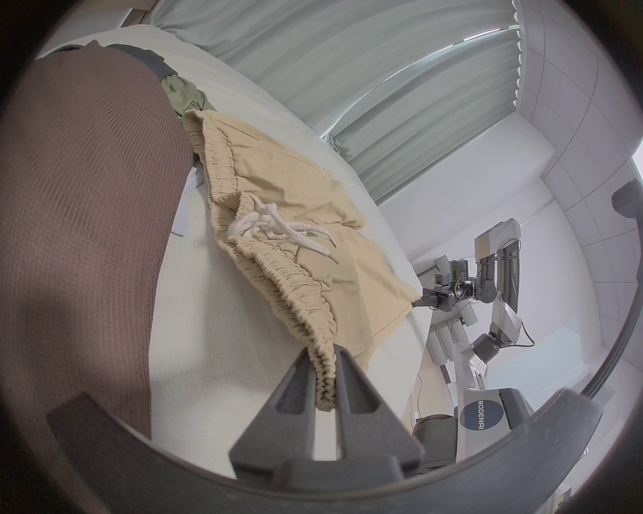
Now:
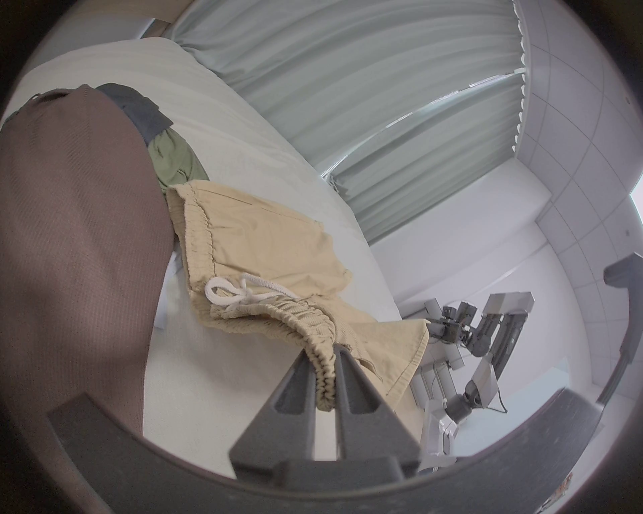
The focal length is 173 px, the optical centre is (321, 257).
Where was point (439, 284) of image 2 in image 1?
[449, 242]
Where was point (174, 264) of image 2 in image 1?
[195, 177]
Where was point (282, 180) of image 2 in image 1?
[285, 132]
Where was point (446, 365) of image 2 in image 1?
[460, 321]
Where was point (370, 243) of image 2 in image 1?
[376, 203]
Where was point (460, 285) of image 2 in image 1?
[469, 242]
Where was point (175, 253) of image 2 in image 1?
[195, 168]
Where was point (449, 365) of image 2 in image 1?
[463, 322]
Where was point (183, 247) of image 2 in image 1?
[203, 161]
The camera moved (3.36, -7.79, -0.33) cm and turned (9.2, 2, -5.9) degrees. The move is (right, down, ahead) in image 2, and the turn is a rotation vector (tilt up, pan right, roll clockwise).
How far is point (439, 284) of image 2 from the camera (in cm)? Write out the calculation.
Match in image 1: (449, 242)
Lens distortion: too large to triangulate
Depth by eye ≈ 216.1 cm
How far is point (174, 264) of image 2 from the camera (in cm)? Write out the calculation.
Match in image 1: (195, 177)
Lens distortion: too large to triangulate
Depth by eye ≈ 15.4 cm
